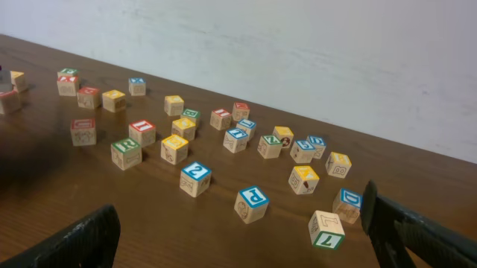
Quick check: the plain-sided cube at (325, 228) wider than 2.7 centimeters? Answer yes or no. Yes.
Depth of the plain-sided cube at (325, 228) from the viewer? ~27.9 centimeters.
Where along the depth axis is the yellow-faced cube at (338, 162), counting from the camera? ~40.8 centimeters.
